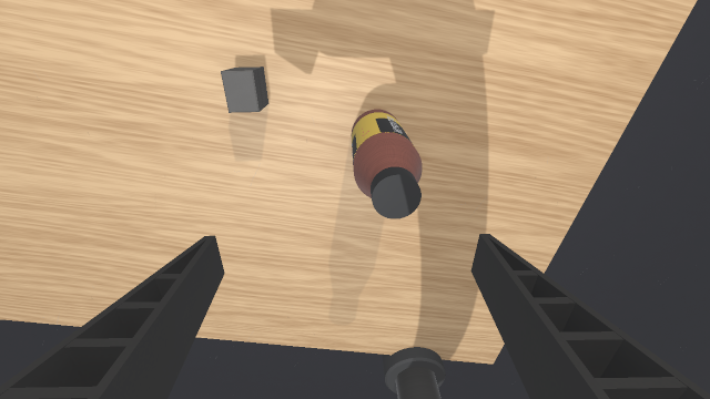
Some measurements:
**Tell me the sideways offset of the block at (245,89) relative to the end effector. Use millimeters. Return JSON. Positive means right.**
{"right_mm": -83}

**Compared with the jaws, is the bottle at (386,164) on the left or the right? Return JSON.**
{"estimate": "right"}

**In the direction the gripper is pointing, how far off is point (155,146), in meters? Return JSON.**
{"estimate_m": 0.21}

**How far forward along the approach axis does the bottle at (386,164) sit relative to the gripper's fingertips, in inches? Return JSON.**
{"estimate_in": 4}

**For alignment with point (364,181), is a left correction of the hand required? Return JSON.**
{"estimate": false}

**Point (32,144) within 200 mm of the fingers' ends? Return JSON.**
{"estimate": false}

